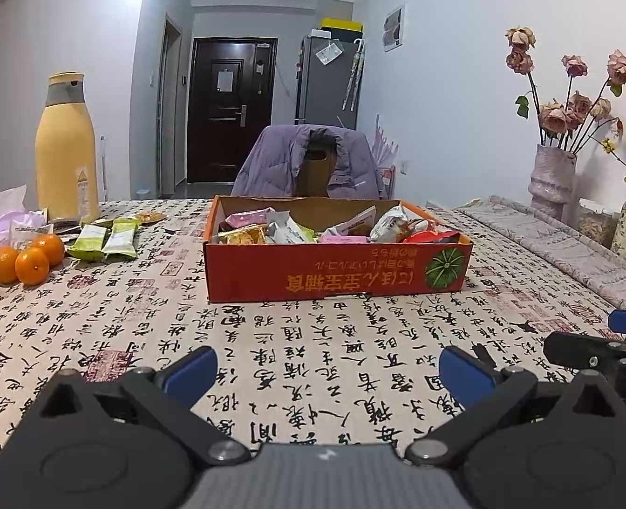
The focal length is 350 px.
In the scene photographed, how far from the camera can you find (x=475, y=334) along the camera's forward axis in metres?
0.34

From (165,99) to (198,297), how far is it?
154.13 inches

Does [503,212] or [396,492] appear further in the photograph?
[503,212]

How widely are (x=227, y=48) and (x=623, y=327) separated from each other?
16.740ft

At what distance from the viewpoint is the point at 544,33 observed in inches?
32.41

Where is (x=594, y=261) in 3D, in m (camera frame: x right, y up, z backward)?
(0.610, -0.010, -0.576)

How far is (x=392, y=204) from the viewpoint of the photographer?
2.011 ft

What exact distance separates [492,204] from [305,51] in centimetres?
260.7

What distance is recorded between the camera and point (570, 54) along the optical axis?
73.8cm

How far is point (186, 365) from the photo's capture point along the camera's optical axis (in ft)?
0.35

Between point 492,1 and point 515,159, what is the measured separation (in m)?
0.74

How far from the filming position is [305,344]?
0.32 metres

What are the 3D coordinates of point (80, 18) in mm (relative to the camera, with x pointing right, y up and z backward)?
(-1965, 1971, -1906)

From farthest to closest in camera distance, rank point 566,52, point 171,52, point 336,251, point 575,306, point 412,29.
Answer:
1. point 171,52
2. point 412,29
3. point 566,52
4. point 575,306
5. point 336,251

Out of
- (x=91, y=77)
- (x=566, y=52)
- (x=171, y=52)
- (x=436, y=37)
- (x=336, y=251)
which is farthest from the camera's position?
(x=171, y=52)

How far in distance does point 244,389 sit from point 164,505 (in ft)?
0.74

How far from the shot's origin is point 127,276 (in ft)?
1.35

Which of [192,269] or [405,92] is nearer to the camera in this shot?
[192,269]

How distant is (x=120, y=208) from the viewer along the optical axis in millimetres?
712

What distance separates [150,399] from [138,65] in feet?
10.19

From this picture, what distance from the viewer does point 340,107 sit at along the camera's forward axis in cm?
306.3

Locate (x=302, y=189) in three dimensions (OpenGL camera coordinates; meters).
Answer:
(-0.045, 0.265, -1.396)

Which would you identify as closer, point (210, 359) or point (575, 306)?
point (210, 359)
